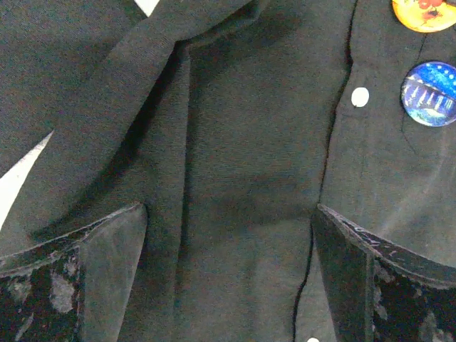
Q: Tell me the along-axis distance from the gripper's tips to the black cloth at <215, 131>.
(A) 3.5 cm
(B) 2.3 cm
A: A
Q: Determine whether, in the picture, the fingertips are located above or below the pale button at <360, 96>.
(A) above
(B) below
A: B
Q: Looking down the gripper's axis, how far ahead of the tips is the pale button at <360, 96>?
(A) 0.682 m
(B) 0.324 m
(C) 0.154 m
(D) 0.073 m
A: D
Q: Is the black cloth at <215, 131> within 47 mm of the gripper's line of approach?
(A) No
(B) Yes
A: B
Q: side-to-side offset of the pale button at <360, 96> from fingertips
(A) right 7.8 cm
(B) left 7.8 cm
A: A
